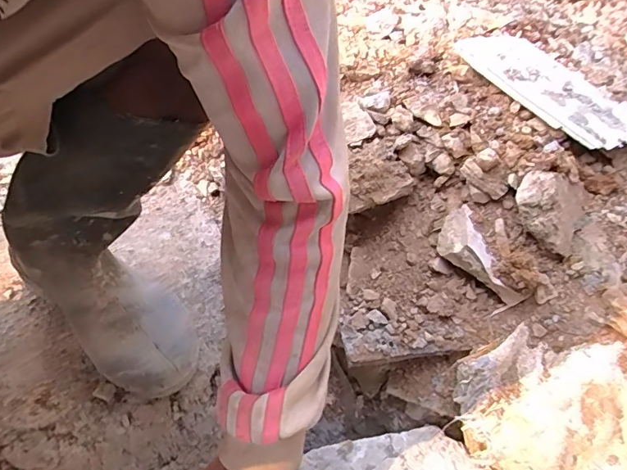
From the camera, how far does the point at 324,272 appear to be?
12.32 inches

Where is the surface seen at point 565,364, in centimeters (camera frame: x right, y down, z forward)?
(25.8, 13.2, 47.3)

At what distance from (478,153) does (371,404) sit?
36.8 centimetres

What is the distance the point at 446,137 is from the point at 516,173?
0.284 ft

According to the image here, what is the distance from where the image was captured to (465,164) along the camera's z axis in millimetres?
501

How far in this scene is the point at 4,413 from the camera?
0.492 meters

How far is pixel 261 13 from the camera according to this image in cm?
19.6

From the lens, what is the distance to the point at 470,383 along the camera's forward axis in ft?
1.655

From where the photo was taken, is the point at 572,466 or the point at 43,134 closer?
the point at 43,134

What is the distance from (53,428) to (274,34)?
1.541 ft

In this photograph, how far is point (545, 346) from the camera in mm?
486

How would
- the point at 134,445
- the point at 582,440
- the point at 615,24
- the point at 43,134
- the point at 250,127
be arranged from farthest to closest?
the point at 615,24 → the point at 134,445 → the point at 582,440 → the point at 43,134 → the point at 250,127

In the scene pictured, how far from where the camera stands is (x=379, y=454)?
20.76 inches

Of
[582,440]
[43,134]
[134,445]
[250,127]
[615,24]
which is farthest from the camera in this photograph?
[615,24]

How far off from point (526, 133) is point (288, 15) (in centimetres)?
38.1

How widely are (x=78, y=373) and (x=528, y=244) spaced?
51.9 centimetres

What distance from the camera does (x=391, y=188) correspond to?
521mm

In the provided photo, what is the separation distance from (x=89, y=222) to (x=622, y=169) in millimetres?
572

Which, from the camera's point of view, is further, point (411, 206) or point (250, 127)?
point (411, 206)

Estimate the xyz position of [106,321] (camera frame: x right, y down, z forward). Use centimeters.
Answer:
(-21.9, 9.1, 49.9)

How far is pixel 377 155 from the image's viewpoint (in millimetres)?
508

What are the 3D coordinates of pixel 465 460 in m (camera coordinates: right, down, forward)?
(0.169, 0.249, 0.522)

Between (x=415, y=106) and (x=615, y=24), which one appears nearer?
(x=415, y=106)
